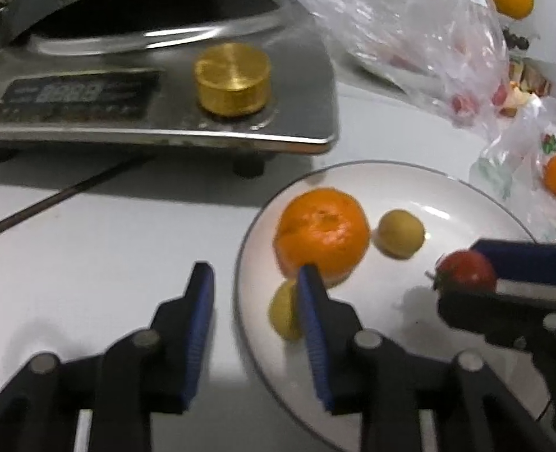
How far are the spot at 360,374 and the spot at 23,229 from each other? Measure in cm. Approx. 22.1 cm.
Tell me: the spot at 303,371 or the spot at 23,229, which is nearer the camera? The spot at 303,371.
How far is the spot at 269,343 away from the spot at 132,180? Measure in cm. Approx. 16.0 cm.
